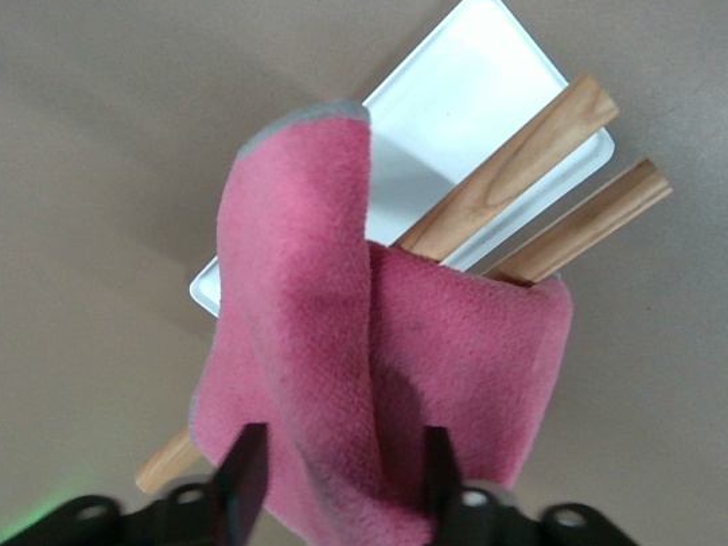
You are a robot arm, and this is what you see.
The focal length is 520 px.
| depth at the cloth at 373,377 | 15.4 cm |
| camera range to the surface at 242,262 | 15.0 cm |
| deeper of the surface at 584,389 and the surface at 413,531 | The surface at 584,389 |
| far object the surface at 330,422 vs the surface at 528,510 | The surface at 528,510 |
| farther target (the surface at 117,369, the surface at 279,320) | The surface at 117,369 |
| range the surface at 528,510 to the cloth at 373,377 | 32.2 cm |
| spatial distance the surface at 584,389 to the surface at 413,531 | 24.5 cm |
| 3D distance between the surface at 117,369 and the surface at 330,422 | 30.2 cm |
